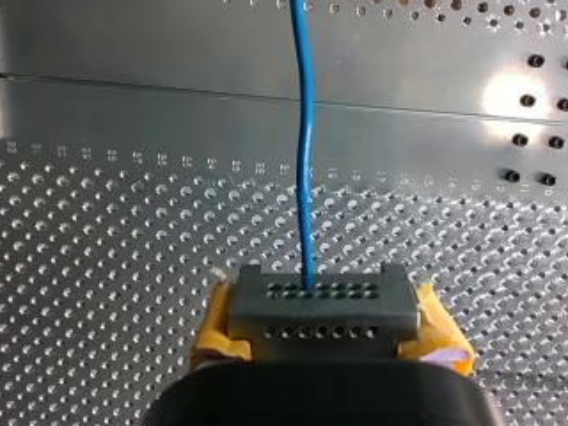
the surface at (68, 279) camera distance (inches): 19
the surface at (121, 160) distance from lens (inches): 18
the surface at (128, 279) camera range (inches): 19
the surface at (210, 158) depth (from camera) (inches): 17
the surface at (522, 103) camera range (inches): 16
measured depth of the surface at (153, 196) (inches): 18
the surface at (236, 242) range from camera (inches): 18
